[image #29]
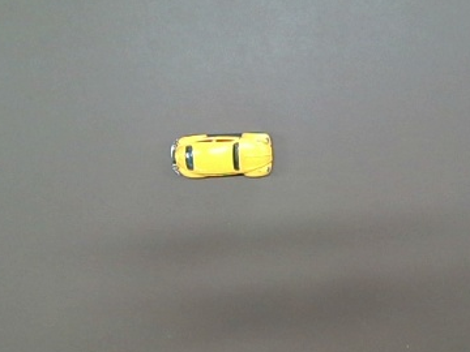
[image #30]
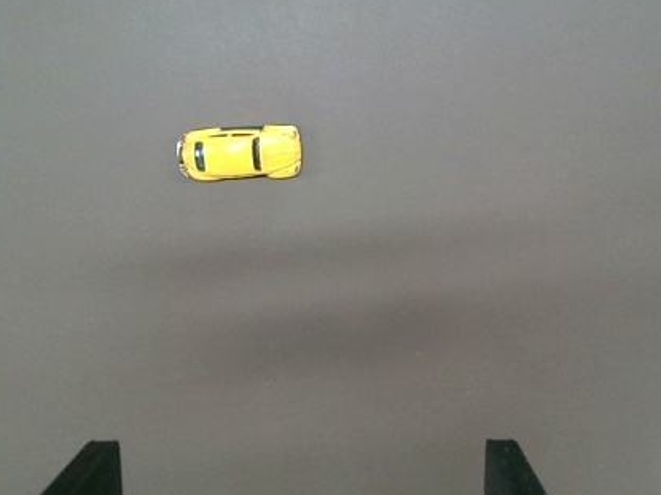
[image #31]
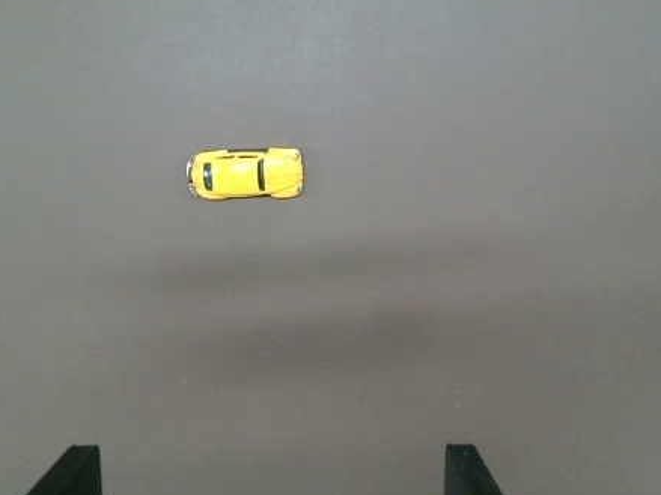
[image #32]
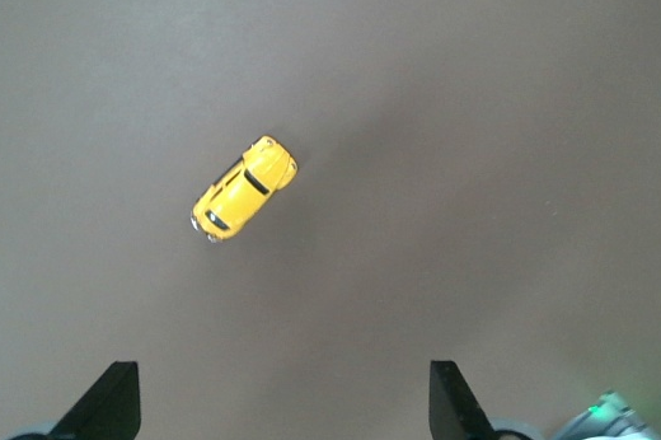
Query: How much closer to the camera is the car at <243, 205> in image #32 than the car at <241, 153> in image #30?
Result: 9.5 cm.
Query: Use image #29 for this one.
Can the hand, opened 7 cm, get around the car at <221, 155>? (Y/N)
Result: Y.
